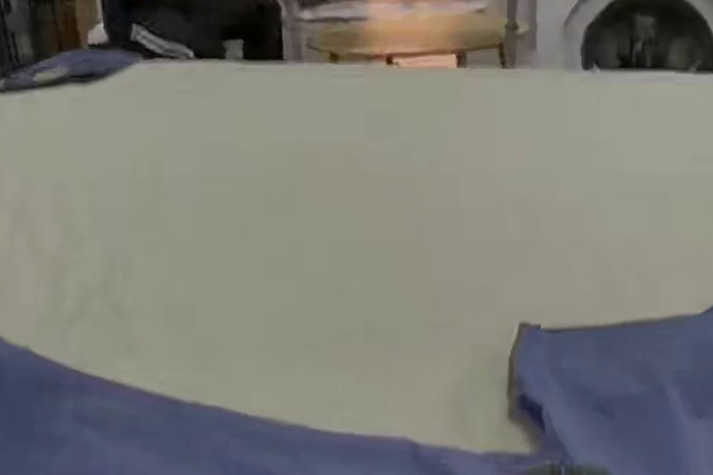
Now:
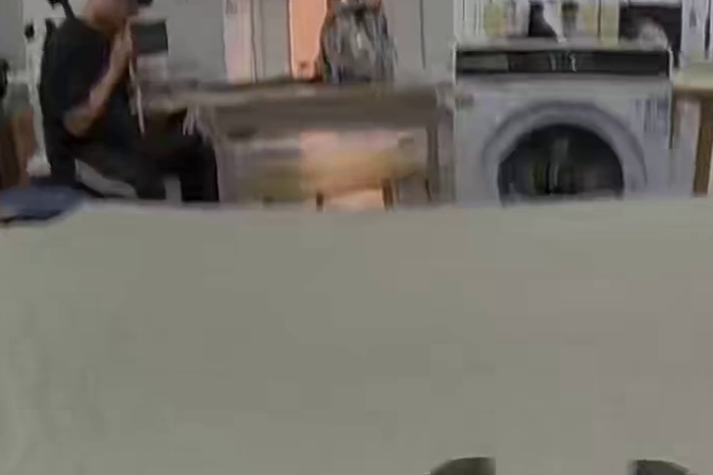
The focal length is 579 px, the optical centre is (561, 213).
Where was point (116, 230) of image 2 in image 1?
[172, 90]
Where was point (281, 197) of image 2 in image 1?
[349, 56]
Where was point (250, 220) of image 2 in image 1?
[317, 80]
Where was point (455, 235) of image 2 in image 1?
[544, 107]
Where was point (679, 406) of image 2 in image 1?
out of view
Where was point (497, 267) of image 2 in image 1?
[588, 137]
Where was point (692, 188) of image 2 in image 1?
out of view
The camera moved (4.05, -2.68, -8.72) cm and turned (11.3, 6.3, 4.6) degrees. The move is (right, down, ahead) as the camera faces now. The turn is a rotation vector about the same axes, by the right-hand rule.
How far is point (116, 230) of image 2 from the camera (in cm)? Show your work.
Match in image 1: (172, 90)
Lens distortion: too large to triangulate
Depth by eye ≈ 86.4 cm
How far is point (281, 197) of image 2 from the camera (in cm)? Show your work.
Match in image 1: (349, 56)
Lens distortion: too large to triangulate
Depth by eye ≈ 169.9 cm
